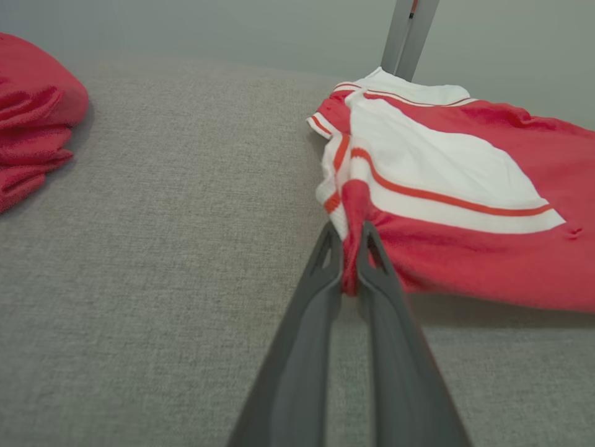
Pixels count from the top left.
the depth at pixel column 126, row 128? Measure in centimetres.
Roughly 22.6 cm.
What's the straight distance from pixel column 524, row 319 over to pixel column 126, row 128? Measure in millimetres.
Roughly 278 mm.
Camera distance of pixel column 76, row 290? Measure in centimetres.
Roughly 14.7 cm.
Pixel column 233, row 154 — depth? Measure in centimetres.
Roughly 21.2 cm.
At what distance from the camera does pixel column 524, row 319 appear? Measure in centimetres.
Roughly 14.4 cm.
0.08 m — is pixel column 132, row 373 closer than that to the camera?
No.
